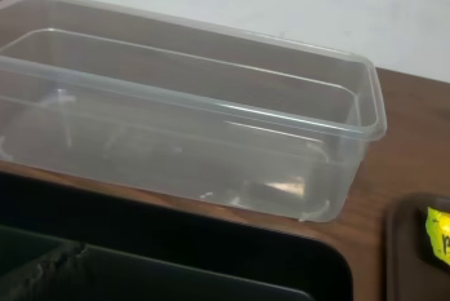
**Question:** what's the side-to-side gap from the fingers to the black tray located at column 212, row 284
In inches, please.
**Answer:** Left 1.9 in

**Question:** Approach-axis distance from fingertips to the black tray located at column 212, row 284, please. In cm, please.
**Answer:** About 12.3 cm

